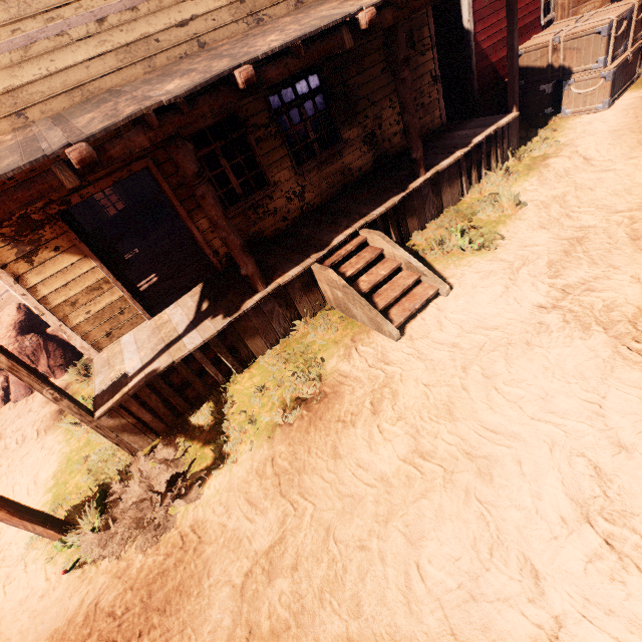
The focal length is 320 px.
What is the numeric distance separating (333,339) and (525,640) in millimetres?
3817

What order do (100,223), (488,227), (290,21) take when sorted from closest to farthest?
(290,21) < (488,227) < (100,223)

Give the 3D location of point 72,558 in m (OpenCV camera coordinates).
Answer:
(-3.13, 2.99, 4.05)

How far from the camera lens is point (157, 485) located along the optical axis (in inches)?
166

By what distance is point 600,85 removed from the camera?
7695 mm

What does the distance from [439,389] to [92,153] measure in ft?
14.8

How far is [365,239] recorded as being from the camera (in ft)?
18.8

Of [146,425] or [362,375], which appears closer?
[362,375]

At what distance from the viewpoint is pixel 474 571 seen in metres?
2.58

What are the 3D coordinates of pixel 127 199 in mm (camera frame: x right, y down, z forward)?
(-8107, -5117, 13477)

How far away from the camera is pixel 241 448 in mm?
4355

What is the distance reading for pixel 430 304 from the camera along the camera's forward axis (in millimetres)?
5039

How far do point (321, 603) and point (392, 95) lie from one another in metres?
9.20

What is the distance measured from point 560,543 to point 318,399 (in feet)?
9.16

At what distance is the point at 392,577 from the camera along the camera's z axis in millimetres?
2736

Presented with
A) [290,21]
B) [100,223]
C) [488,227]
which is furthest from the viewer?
[100,223]

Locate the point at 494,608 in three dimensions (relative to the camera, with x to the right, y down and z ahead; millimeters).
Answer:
(1288, 2139, 2389)

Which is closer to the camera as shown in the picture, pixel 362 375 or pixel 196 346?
pixel 362 375

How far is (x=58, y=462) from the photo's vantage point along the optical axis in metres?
5.61

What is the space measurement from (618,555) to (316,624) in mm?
2393

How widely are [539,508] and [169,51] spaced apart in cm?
757

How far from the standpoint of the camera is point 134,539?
3736 mm
